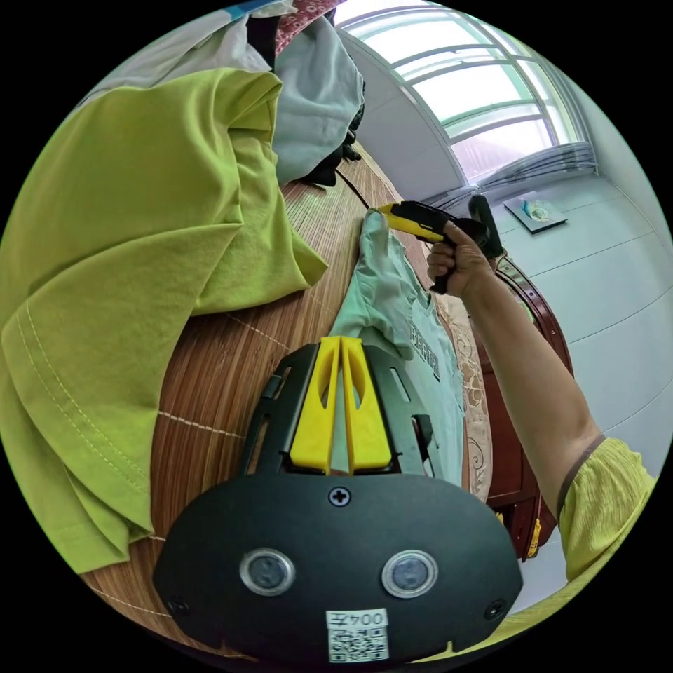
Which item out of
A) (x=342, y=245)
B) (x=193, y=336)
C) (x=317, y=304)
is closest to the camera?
(x=193, y=336)

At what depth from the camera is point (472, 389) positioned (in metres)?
0.836

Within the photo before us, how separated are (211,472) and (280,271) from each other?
160 millimetres

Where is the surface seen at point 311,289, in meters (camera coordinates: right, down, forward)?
(-0.033, -0.060, 0.216)

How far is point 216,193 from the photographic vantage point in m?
0.079

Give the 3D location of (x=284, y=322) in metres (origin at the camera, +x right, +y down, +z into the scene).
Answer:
(-0.052, -0.018, 0.176)

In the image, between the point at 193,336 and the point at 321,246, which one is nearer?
the point at 193,336

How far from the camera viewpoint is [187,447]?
89mm

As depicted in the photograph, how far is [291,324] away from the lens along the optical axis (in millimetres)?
182

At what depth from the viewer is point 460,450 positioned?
50.8 centimetres

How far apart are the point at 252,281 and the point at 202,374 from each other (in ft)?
0.251

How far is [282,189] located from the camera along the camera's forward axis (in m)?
0.219

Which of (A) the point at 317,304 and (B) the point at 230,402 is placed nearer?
(B) the point at 230,402

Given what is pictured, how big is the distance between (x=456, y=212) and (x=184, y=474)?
3226mm

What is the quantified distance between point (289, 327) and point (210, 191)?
0.128m

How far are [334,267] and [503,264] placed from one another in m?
2.117

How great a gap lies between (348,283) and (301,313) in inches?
4.48

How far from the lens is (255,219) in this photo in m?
0.128

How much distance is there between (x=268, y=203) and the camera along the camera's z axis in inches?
5.48

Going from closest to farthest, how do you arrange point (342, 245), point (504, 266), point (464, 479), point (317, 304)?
point (317, 304)
point (342, 245)
point (464, 479)
point (504, 266)

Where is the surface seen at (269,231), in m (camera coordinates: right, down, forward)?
(-0.062, -0.096, 0.149)

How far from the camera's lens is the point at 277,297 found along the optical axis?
161 millimetres

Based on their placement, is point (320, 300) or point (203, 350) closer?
point (203, 350)
